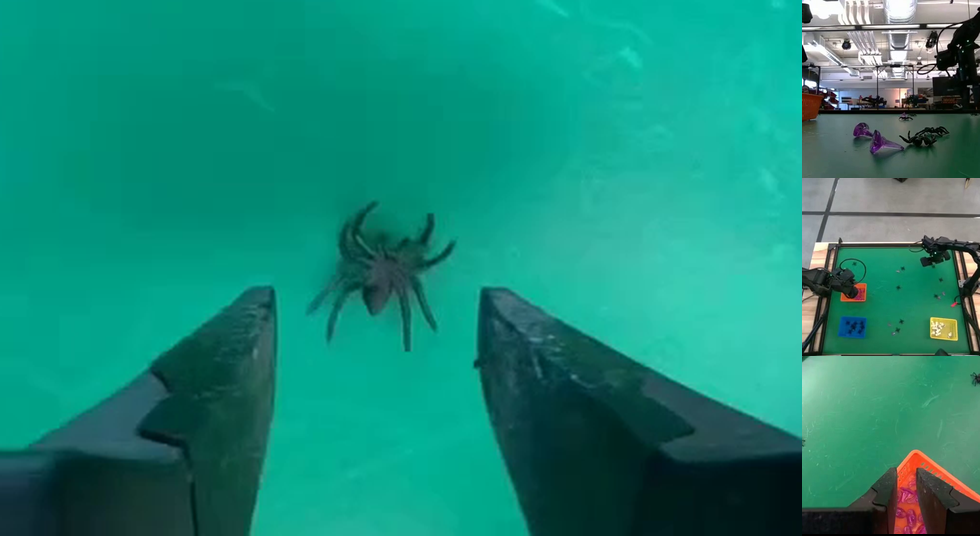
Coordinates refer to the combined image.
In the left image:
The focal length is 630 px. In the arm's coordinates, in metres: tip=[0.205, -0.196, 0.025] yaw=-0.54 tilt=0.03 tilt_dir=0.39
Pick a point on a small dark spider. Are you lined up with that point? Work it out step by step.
Small dark spider: at (381, 275)
Where the gripper would land: (379, 257)
Offset right in the picture ≈ 0.000 m
Offset up in the picture ≈ -0.004 m
Picture right, in the arm's axes = (cos(yaw), sin(yaw)) = (cos(-0.54), sin(-0.54)) = (0.858, -0.514)
Picture up, in the arm's axes = (-sin(yaw), cos(yaw)) = (0.514, 0.858)
Move = offset right · picture right + offset up · picture up = 0.000 · (0.858, -0.514) + (-0.004) · (0.514, 0.858) = (-0.002, -0.003) m
Target = tip + move = (0.205, -0.196) + (-0.002, -0.003) = (0.203, -0.199) m
Length of the move = √((-0.002)² + (-0.003)²) = 0.004 m
Lined up (within 0.02 m)? 0.004 < 0.02, so yes
